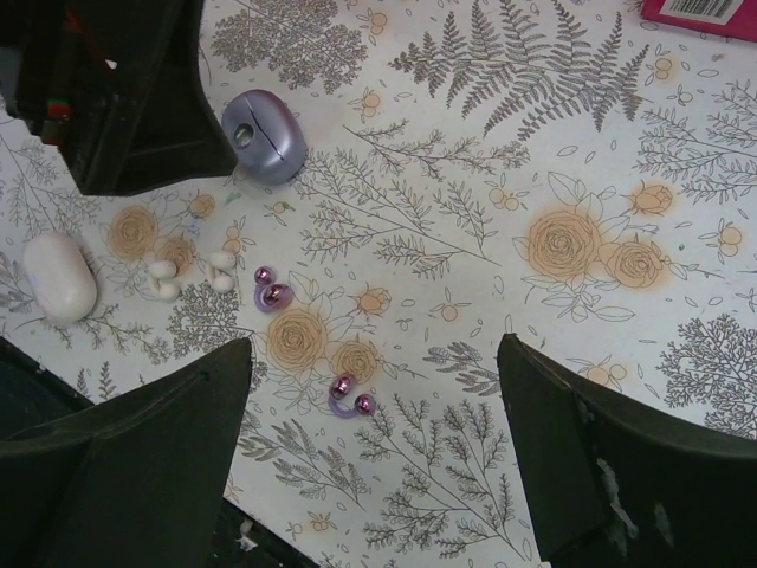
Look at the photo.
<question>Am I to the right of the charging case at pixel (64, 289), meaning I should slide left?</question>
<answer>Yes.</answer>
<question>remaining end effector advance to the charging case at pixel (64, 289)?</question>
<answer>116 mm or so.</answer>
